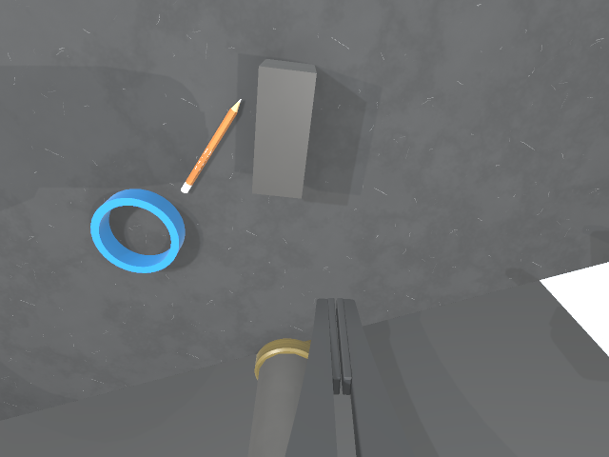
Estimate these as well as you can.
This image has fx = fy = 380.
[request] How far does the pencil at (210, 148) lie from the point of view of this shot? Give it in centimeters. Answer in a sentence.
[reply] From where the picture was taken, the pencil at (210, 148) is about 37.9 centimeters away.
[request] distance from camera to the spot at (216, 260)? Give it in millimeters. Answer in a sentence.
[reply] The range from the camera to the spot at (216, 260) is 451 millimeters.
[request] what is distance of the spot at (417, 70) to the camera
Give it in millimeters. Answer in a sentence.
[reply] The spot at (417, 70) appears at a camera distance of 352 millimeters.
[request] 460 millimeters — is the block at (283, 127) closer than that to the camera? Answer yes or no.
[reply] yes
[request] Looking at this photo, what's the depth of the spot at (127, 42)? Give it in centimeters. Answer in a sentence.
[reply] The distance from the camera to the spot at (127, 42) is 34.0 centimeters.
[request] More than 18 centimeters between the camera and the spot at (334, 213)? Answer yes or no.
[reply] yes
